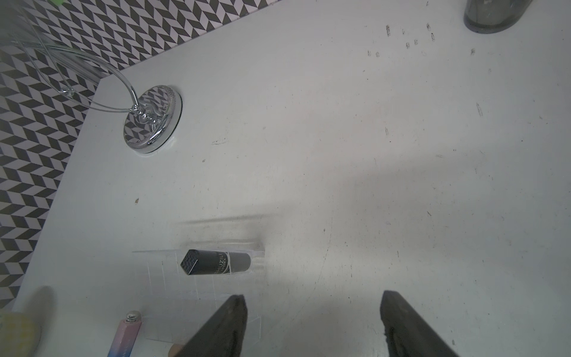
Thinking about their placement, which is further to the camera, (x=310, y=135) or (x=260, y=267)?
(x=310, y=135)

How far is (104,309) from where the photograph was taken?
1.092 ft

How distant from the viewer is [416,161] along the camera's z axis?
23.6 centimetres

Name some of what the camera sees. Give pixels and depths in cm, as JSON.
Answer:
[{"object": "gradient lipstick", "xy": [125, 336], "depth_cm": 28.5}]

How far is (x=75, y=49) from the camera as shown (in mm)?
372

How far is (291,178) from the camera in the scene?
28.2 centimetres

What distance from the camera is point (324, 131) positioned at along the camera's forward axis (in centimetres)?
28.7

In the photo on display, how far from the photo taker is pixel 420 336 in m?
0.06

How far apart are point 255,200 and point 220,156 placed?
10.9cm

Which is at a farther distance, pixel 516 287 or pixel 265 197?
pixel 265 197

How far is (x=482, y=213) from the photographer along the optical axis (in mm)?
202

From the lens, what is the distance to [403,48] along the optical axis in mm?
285

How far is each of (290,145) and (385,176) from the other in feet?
0.46

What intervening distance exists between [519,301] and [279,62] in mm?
429

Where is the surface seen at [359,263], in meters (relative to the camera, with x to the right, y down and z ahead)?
(0.065, 0.080, 0.224)

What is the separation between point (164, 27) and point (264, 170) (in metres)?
0.48

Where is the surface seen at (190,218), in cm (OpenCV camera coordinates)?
(-18.3, 4.8, 32.6)

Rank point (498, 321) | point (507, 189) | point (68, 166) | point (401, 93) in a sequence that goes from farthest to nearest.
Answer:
point (68, 166), point (401, 93), point (507, 189), point (498, 321)
